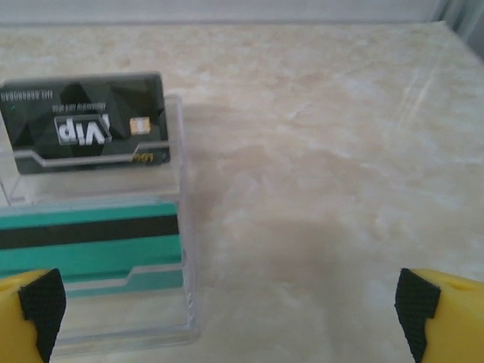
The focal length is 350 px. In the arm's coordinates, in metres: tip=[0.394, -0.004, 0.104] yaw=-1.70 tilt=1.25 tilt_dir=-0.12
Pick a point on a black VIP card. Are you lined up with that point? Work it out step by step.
Black VIP card: pixel (84, 122)
Going straight down, the gripper lands: below the picture
Offset right in the picture: about -0.084 m
Offset up in the picture: about 0.110 m
Picture right, in the arm's axes = (cos(yaw), sin(yaw)) = (cos(-1.70), sin(-1.70)) = (-0.129, -0.992)
Picture up, in the arm's axes = (-sin(yaw), cos(yaw)) = (0.992, -0.129)
Move = offset right * picture right + offset up * picture up = -0.084 * (-0.129, -0.992) + 0.110 * (0.992, -0.129) = (0.120, 0.069) m
New position = tip + move = (0.394, -0.004) + (0.120, 0.069) = (0.514, 0.065) m
Distance to move = sqrt(0.120^2 + 0.069^2) = 0.138 m
Lined up (within 0.02 m)? 0.138 >= 0.02, so no
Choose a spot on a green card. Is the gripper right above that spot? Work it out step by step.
Green card: pixel (77, 241)
Going straight down, the gripper lands: below the picture
Offset right in the picture: about -0.073 m
Offset up in the picture: about 0.045 m
Picture right, in the arm's axes = (cos(yaw), sin(yaw)) = (cos(-1.70), sin(-1.70)) = (-0.129, -0.992)
Picture up, in the arm's axes = (-sin(yaw), cos(yaw)) = (0.992, -0.129)
Move = offset right * picture right + offset up * picture up = -0.073 * (-0.129, -0.992) + 0.045 * (0.992, -0.129) = (0.054, 0.067) m
New position = tip + move = (0.394, -0.004) + (0.054, 0.067) = (0.448, 0.063) m
Distance to move = sqrt(0.054^2 + 0.067^2) = 0.086 m
Lined up (within 0.02 m)? 0.086 >= 0.02, so no
